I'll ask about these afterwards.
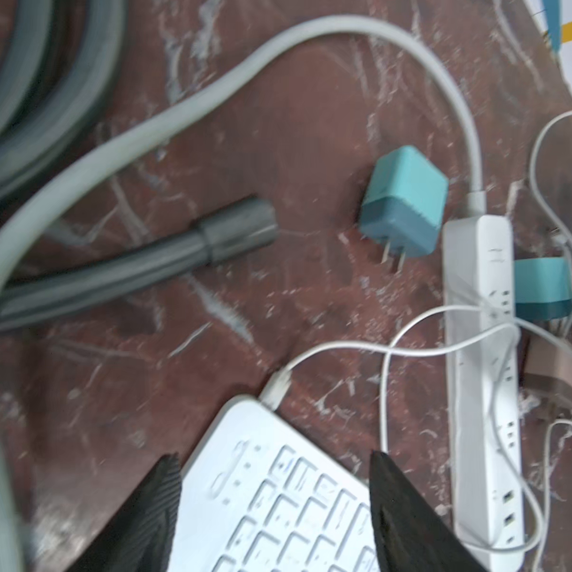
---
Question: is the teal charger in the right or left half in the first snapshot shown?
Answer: right

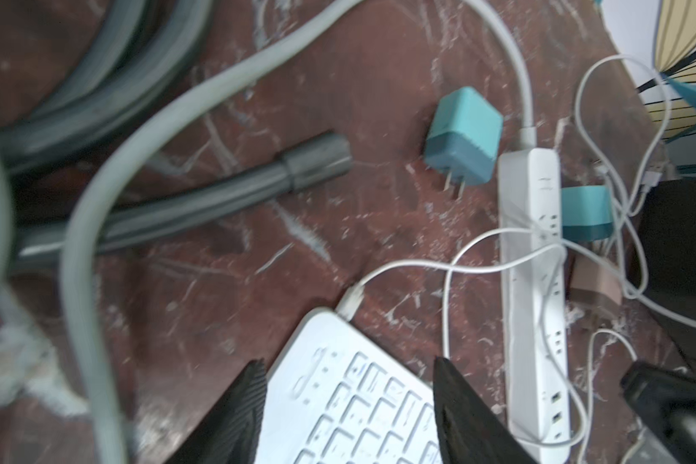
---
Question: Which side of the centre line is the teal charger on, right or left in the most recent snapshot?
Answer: right

